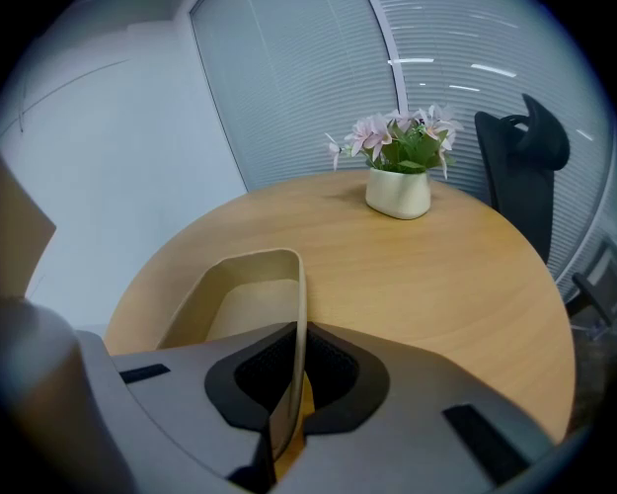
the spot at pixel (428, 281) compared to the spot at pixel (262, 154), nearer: The spot at pixel (428, 281).
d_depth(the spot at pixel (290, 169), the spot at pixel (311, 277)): 20.5 in.
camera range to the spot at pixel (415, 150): 6.1 in.
